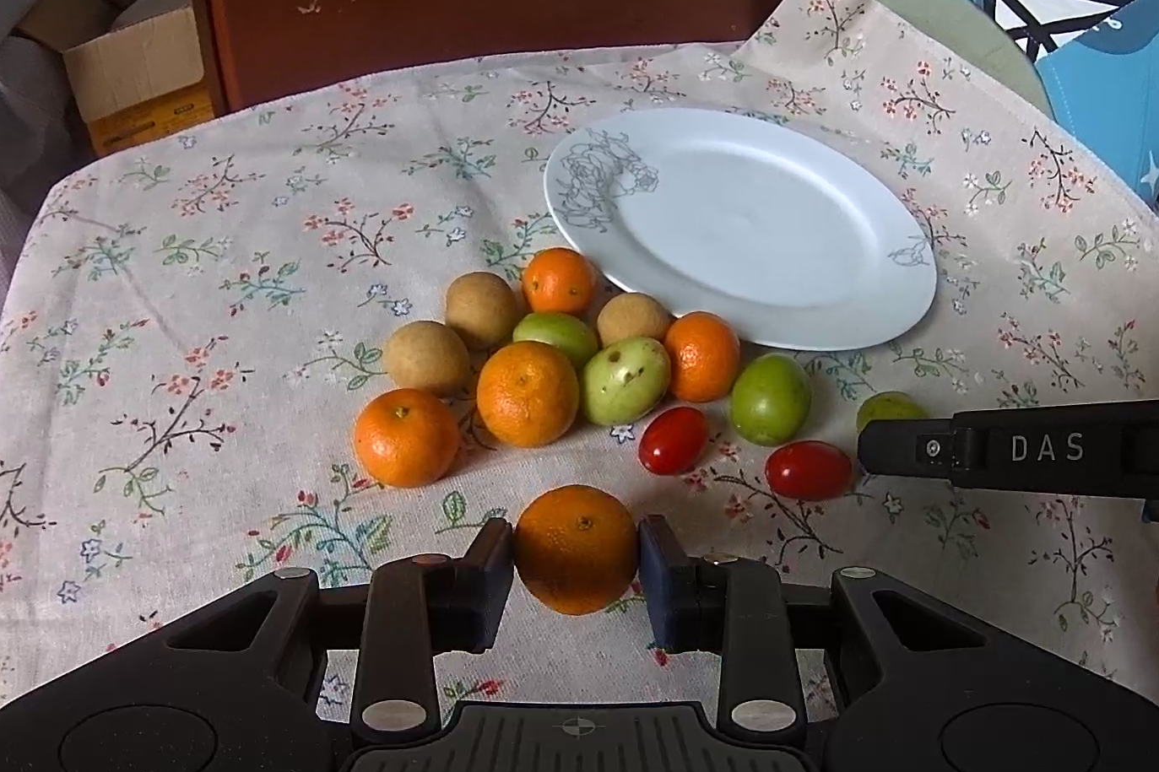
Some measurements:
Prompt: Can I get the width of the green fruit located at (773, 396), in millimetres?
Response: Around 32 millimetres across.

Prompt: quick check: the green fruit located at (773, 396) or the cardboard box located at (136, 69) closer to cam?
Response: the green fruit

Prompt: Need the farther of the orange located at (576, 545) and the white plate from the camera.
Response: The white plate is farther.

